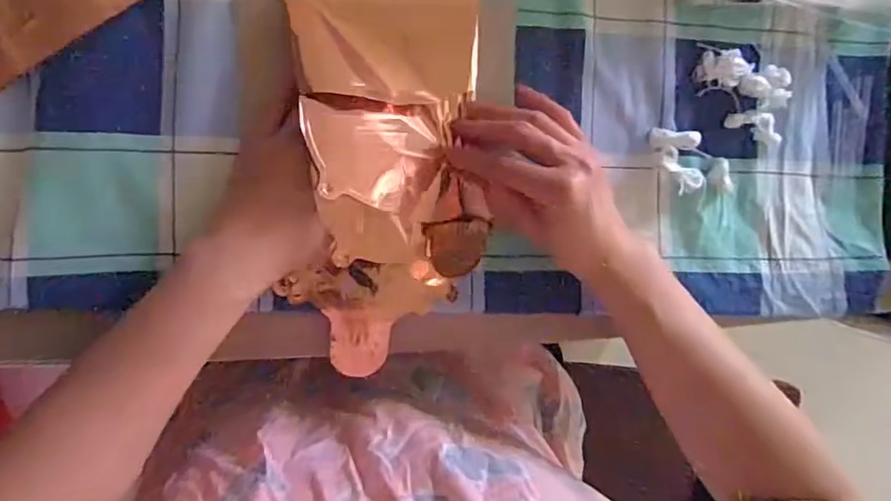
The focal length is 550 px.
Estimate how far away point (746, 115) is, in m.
0.40
